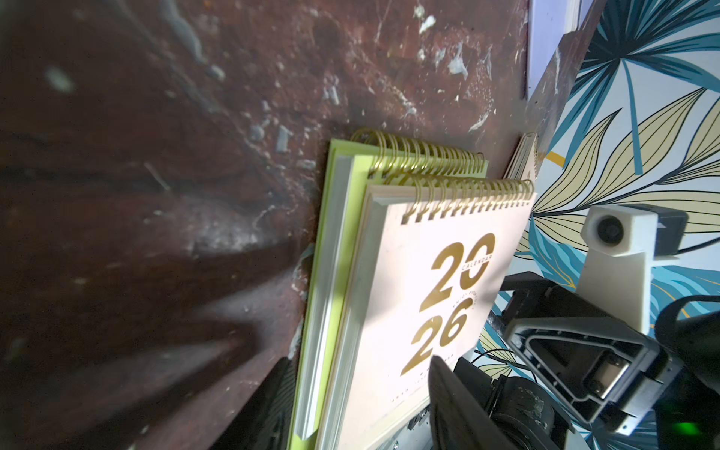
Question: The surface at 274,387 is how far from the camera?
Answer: 7.8cm

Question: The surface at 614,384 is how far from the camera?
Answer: 16.4cm

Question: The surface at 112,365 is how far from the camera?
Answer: 6.4cm

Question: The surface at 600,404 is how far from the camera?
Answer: 16.5cm

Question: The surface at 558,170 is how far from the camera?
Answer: 52.9cm

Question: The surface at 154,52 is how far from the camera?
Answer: 5.0cm

